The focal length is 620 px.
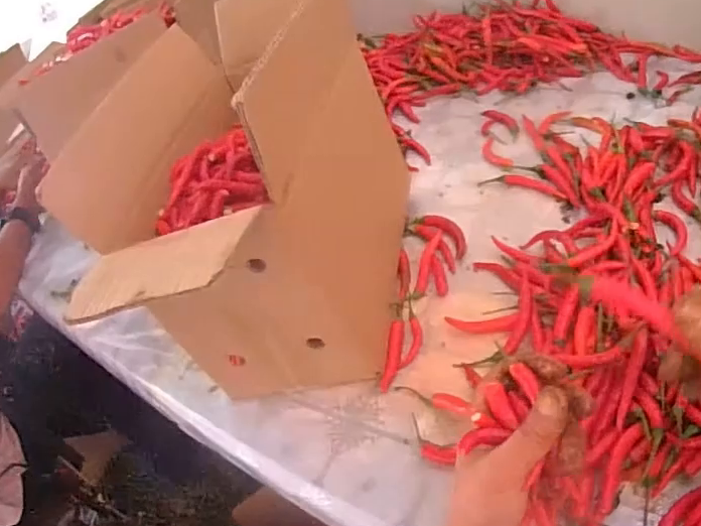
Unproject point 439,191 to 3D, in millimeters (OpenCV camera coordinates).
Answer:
(94, -76, 659)

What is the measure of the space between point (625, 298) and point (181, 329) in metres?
0.333

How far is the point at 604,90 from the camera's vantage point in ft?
2.355

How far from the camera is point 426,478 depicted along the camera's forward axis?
41.5 cm

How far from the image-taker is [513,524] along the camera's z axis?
0.303 metres

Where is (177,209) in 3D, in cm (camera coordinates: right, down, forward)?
(-14.5, -4.5, 49.7)

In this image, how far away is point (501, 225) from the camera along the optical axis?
1.904 feet

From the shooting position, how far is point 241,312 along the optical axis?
45.2 centimetres

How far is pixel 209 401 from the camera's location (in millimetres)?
565

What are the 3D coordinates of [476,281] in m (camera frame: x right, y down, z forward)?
(0.111, 0.017, 0.540)

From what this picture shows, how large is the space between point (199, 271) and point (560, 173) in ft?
1.346

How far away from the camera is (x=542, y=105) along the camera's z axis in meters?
0.731

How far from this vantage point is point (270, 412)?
0.525 m

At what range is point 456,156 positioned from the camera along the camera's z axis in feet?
2.294
